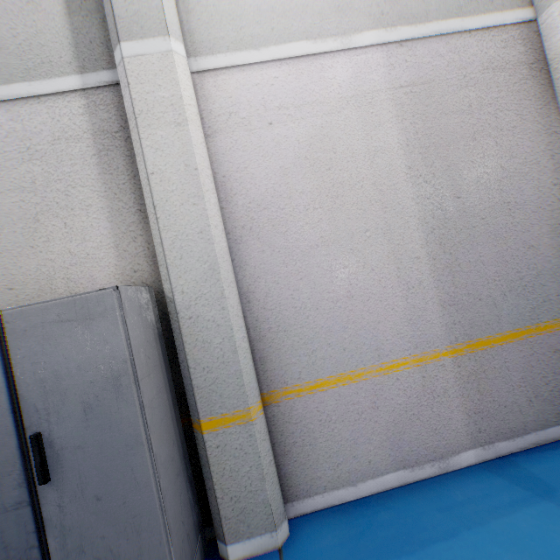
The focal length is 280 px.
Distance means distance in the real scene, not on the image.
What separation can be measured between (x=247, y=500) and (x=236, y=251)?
198 centimetres

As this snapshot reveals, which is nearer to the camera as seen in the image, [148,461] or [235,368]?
[148,461]

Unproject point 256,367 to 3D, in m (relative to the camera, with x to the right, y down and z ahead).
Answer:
(-0.20, 0.76, 2.44)

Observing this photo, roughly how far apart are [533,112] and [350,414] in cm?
340

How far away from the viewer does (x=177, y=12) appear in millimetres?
2471

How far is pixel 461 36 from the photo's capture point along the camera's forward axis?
2.71 metres

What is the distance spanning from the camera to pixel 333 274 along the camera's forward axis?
252 cm

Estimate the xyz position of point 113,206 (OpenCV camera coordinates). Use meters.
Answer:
(-1.43, -0.63, 2.40)

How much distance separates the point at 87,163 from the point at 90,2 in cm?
143

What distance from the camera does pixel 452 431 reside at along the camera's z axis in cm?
255

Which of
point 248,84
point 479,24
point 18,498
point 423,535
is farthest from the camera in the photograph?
point 479,24

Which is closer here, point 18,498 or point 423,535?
point 18,498

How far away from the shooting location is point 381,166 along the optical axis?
8.52ft

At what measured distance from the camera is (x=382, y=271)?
2561 mm

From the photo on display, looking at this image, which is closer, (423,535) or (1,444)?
(1,444)

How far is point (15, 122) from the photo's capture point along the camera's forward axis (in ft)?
7.75

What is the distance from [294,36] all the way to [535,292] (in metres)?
3.31

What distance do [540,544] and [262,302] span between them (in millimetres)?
2446

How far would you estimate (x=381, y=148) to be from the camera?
2605 mm

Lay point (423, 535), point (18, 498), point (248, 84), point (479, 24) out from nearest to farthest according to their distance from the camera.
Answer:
point (18, 498) → point (423, 535) → point (248, 84) → point (479, 24)

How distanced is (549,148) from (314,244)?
2.53 meters

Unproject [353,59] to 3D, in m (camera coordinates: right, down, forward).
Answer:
(0.69, -2.07, 2.62)

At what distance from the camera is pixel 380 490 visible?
2.48 metres
